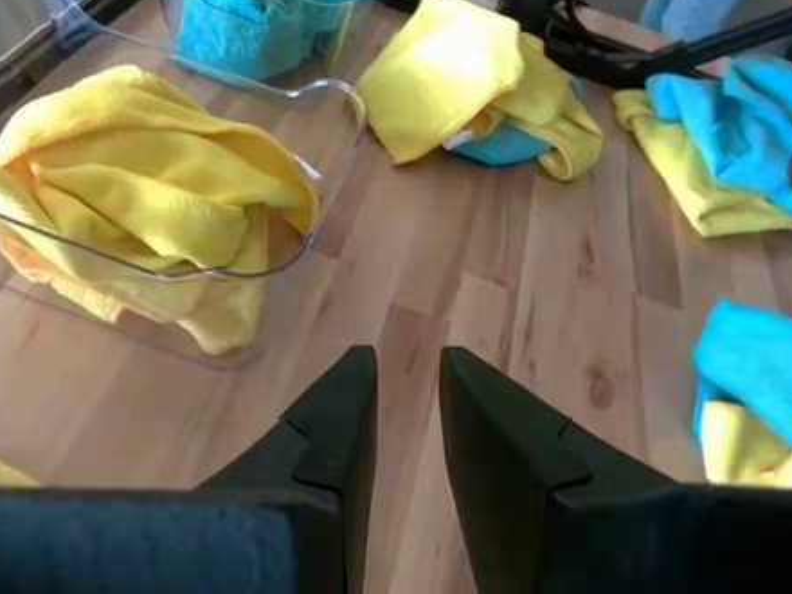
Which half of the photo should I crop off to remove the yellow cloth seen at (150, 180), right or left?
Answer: left
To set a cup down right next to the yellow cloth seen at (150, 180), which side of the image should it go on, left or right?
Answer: left
